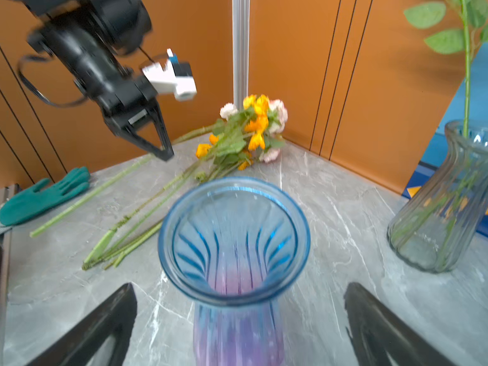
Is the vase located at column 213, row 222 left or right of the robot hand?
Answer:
The vase located at column 213, row 222? left.
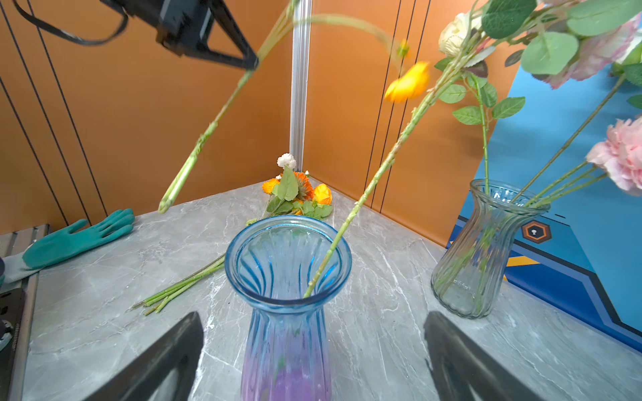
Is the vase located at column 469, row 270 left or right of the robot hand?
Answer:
The vase located at column 469, row 270? right.
